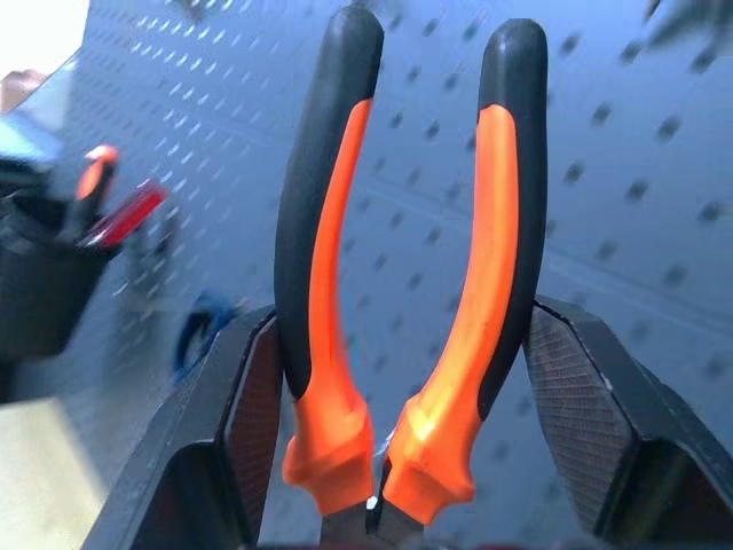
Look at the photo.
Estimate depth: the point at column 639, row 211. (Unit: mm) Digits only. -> 160
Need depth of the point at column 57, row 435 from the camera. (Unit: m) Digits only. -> 0.49
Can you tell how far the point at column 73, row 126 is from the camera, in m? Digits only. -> 0.52
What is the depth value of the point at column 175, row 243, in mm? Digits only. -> 353
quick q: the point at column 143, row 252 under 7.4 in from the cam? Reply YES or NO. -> NO
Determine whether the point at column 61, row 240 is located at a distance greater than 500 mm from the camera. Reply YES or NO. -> NO
